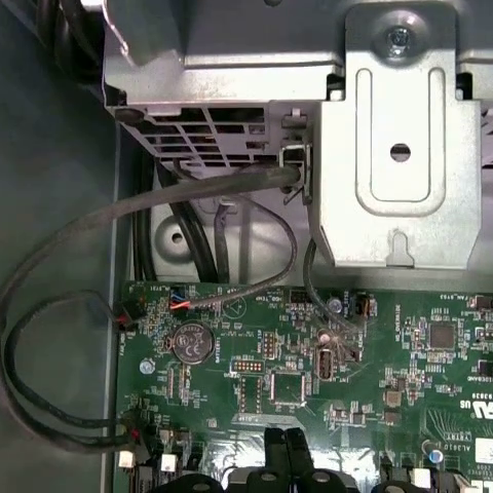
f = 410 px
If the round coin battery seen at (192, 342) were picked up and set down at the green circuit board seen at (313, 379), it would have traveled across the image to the right.
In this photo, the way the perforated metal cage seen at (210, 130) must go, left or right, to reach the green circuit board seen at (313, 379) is right.
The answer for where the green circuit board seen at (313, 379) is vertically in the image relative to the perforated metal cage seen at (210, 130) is down.
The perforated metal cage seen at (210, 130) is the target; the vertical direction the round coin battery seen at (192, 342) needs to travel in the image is up.
